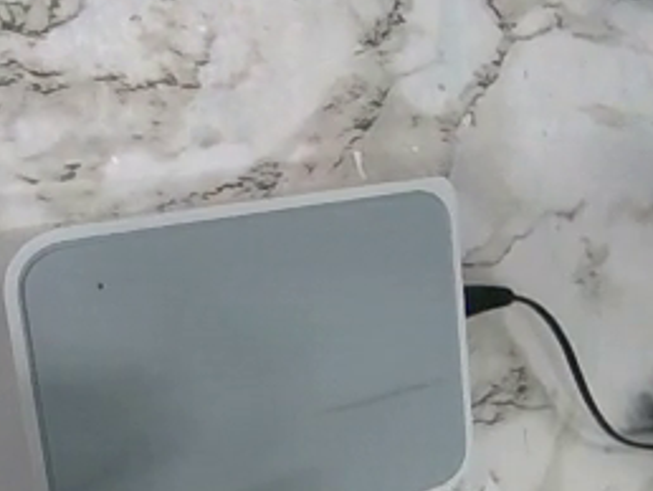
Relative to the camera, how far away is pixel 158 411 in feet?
0.571

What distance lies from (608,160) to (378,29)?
88 millimetres

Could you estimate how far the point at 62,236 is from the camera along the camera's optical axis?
16.5cm

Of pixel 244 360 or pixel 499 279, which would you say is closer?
pixel 244 360

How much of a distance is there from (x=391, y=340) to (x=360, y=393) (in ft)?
0.044

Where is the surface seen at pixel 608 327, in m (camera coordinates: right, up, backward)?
(0.079, -0.024, -0.288)

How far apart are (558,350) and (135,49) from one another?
14.3 cm

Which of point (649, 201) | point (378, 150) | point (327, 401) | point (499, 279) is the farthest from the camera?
point (649, 201)

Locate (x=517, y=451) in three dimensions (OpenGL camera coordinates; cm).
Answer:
(5.1, -5.5, -26.6)

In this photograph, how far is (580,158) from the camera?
0.918 feet

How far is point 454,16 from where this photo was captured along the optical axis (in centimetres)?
25.1

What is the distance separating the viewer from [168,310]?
176 millimetres

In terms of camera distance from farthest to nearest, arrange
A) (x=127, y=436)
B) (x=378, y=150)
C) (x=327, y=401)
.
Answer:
(x=378, y=150) → (x=327, y=401) → (x=127, y=436)

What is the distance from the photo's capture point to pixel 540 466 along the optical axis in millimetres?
272

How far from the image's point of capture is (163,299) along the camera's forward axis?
176 millimetres

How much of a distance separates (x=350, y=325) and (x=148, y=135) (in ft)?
0.181

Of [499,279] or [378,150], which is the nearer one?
[378,150]

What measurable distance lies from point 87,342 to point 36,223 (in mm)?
30

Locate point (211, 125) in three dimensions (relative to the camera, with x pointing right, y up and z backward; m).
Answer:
(-0.024, 0.024, -0.208)

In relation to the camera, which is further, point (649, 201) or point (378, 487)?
point (649, 201)

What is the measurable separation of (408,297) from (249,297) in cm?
4.0

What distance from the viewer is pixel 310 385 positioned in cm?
19.6

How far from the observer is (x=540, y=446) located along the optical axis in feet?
0.891
